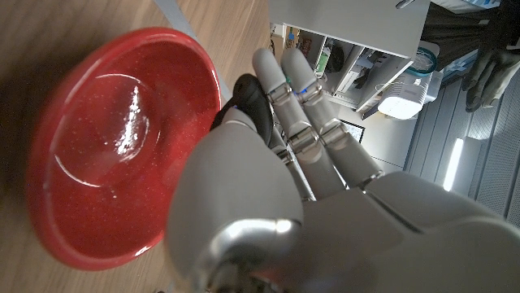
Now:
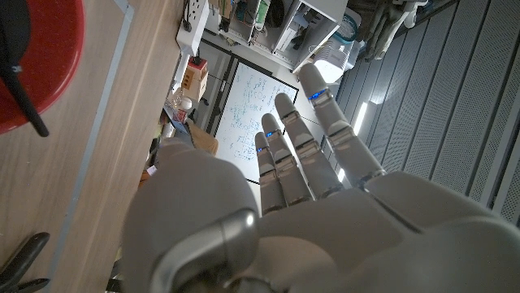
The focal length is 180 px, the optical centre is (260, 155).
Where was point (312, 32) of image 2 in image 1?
[377, 71]
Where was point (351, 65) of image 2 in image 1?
[432, 97]
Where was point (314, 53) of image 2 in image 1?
[382, 90]
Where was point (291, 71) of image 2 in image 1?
[354, 110]
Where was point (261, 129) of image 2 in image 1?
hidden
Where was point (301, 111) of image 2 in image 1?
[370, 150]
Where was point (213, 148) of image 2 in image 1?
hidden
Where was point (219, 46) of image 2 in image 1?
hidden
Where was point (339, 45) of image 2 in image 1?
[413, 79]
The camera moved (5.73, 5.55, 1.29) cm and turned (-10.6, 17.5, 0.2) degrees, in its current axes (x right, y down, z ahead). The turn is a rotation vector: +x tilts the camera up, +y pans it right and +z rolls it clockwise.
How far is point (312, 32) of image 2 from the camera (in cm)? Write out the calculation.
Match in image 1: (377, 71)
Lens distortion: small, but non-square pixels can throw off triangulation
Depth by eye ~ 188.6 cm
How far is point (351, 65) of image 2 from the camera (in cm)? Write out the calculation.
Match in image 1: (432, 97)
Lens distortion: small, but non-square pixels can throw off triangulation
Depth by eye ~ 195.4 cm
